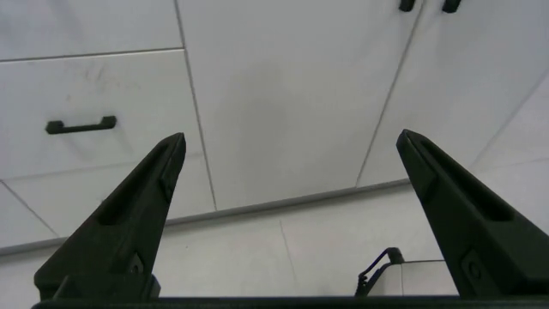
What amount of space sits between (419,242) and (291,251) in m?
0.36

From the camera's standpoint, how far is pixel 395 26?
0.46m

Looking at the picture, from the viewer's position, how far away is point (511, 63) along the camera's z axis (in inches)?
22.88

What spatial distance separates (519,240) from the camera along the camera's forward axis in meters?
0.08

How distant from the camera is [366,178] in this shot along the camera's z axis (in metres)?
0.73

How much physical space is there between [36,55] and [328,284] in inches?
28.23

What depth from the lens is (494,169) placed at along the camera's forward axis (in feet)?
3.26

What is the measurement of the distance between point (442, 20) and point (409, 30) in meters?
0.06

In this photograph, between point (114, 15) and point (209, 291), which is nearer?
point (114, 15)

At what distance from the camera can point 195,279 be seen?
68.2 centimetres

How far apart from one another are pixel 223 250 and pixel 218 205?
0.451ft

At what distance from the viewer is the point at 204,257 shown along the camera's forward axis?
0.72m

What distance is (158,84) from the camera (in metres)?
0.45

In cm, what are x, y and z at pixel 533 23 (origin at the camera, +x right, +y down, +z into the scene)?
(49.0, -25.4, 52.5)

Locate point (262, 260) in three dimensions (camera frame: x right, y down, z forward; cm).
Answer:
(-2.9, 26.3, 72.1)

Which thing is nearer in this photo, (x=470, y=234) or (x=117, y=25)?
(x=470, y=234)

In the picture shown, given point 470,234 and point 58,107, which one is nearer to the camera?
point 470,234
